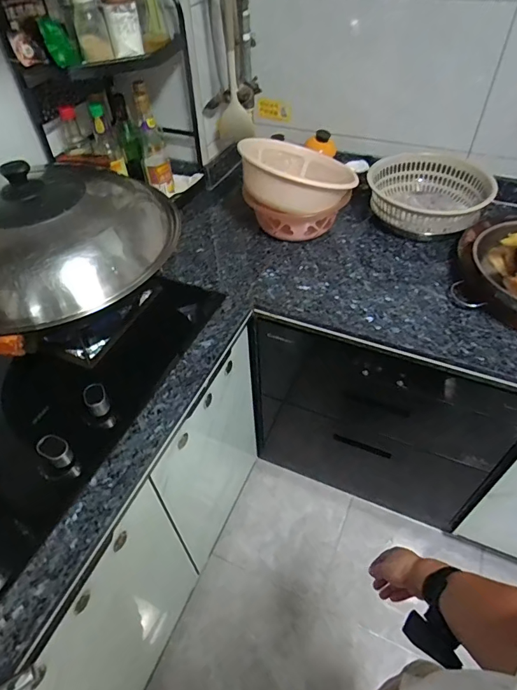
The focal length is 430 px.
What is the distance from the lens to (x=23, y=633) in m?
0.521

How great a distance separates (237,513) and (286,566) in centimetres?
22.9

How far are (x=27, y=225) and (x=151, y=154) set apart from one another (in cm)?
56.9

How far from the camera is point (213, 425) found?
4.773ft

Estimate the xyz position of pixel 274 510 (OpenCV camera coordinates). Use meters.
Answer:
(0.052, 0.560, 1.456)

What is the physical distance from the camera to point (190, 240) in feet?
3.562

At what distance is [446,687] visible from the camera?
27.5 centimetres

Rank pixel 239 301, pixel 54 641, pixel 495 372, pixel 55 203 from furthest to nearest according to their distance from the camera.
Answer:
pixel 54 641
pixel 239 301
pixel 495 372
pixel 55 203

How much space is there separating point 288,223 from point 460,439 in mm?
642

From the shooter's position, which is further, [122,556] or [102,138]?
[122,556]

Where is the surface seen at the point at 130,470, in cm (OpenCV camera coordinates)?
(-19.6, 19.3, 65.9)

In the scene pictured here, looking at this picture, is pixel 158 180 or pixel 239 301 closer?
pixel 239 301

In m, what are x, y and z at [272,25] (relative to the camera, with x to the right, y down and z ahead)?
(0.037, -0.863, 1.164)

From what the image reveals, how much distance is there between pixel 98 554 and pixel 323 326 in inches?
21.54

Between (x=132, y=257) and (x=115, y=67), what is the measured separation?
47.4 cm

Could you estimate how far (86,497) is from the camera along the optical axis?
63.7 centimetres

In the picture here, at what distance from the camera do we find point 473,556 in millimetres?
1310

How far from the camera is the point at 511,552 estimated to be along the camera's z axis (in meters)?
1.205

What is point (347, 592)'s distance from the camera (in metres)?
1.283

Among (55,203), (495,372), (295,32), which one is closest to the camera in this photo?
(55,203)

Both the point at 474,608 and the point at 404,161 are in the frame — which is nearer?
the point at 474,608

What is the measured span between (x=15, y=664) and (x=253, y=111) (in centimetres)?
132.1

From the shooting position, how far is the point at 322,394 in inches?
44.87
